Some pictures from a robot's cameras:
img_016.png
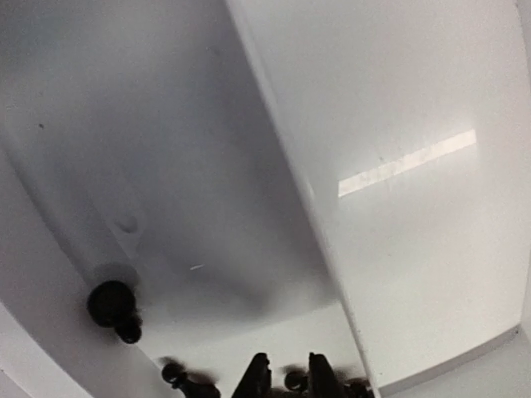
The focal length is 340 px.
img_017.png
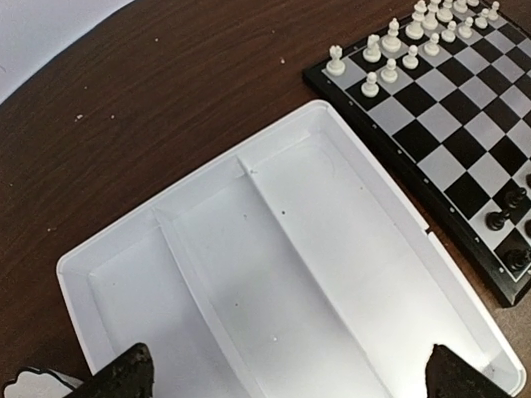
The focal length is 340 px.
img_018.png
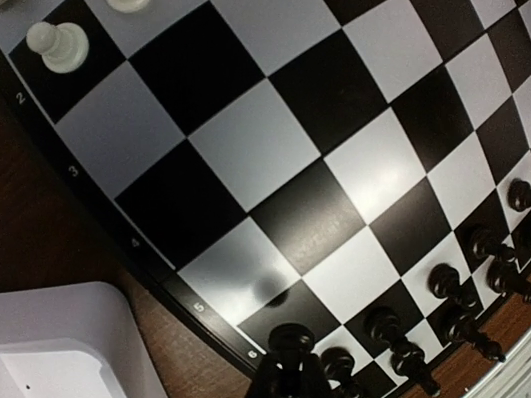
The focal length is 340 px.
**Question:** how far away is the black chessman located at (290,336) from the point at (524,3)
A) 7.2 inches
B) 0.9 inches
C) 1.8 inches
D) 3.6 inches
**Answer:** A)

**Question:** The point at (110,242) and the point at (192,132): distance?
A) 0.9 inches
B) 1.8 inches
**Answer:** B)

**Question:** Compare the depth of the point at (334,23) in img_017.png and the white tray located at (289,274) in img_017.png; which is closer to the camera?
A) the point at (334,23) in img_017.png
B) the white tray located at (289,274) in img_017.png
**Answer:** B)

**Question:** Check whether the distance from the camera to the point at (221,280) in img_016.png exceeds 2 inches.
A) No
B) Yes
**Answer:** B)

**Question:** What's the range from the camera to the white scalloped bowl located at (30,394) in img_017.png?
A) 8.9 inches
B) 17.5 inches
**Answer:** A)

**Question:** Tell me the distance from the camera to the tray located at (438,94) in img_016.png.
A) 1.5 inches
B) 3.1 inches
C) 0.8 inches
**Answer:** B)

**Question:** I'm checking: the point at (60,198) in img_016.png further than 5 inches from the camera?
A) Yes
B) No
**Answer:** B)

